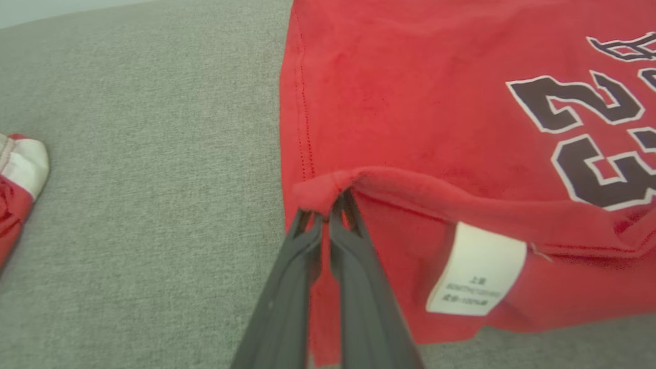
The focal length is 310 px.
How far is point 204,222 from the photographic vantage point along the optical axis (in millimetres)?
151

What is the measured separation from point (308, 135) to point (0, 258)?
168 millimetres

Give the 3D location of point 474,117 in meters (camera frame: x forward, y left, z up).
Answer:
(0.177, -0.086, 0.039)

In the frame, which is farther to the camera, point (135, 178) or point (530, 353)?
point (135, 178)

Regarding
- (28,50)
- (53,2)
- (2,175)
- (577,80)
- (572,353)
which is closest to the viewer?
(572,353)

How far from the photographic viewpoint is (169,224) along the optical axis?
15.1 centimetres

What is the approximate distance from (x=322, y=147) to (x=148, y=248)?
0.332 ft

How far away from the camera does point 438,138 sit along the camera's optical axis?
0.170 meters

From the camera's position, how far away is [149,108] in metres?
0.191

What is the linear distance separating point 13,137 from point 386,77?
0.235 metres

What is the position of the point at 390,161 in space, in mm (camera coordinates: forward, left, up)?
(163, -34, 12)

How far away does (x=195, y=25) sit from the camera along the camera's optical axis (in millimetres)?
239

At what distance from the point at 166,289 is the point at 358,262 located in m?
0.107

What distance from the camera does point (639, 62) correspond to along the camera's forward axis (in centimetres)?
19.8

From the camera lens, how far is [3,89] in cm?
21.4

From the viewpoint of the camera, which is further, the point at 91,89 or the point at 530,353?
the point at 91,89

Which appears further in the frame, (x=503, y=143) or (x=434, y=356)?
(x=503, y=143)

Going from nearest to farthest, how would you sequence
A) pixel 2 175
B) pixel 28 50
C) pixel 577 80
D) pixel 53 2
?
pixel 2 175 < pixel 577 80 < pixel 28 50 < pixel 53 2

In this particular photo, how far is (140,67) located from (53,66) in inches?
3.17

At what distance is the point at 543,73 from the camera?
0.638 ft

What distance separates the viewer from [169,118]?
185 millimetres

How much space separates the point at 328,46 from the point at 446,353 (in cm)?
18.5

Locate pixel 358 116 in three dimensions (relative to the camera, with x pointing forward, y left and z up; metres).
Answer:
(0.177, -0.018, 0.040)
